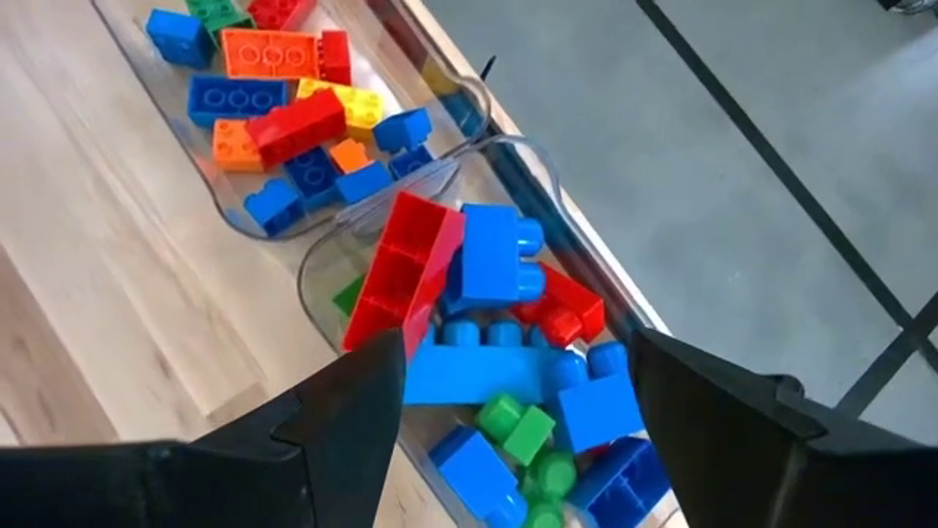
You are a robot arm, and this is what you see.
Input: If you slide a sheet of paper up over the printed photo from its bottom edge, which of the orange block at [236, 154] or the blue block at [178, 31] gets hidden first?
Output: the orange block
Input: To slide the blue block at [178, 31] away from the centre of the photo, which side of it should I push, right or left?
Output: right
